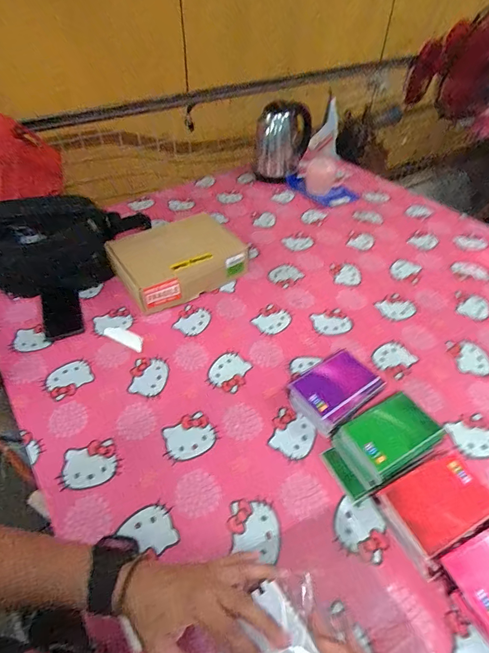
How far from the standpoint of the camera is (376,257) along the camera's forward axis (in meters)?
0.94

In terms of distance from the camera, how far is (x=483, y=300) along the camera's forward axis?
0.81 meters

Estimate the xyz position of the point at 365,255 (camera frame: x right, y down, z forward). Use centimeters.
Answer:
(31.0, -18.2, 94.5)

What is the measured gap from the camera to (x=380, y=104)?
161.1 centimetres

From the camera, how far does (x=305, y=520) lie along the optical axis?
0.51 metres

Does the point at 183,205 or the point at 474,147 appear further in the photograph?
the point at 474,147

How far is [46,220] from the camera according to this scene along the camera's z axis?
30.26 inches

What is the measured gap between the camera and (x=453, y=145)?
6.485 feet

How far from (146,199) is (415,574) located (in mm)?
1097

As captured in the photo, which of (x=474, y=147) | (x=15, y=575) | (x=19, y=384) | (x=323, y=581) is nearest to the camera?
(x=15, y=575)

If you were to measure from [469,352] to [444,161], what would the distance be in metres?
1.78

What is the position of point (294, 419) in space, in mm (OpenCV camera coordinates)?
(84, 155, 615)

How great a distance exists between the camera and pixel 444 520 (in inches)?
18.26

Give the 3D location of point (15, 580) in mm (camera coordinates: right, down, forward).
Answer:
(-206, 228, 331)

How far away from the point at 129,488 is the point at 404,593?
0.38 meters

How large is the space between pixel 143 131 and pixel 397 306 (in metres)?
0.95

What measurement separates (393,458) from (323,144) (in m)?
1.34

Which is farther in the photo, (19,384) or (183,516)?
(19,384)

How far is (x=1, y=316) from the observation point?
31.04 inches

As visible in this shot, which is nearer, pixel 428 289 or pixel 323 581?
pixel 323 581

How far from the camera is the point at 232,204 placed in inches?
45.10

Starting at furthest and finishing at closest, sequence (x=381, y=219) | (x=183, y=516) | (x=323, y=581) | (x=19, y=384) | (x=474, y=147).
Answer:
(x=474, y=147) > (x=381, y=219) > (x=19, y=384) > (x=183, y=516) > (x=323, y=581)

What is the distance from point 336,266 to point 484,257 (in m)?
0.39
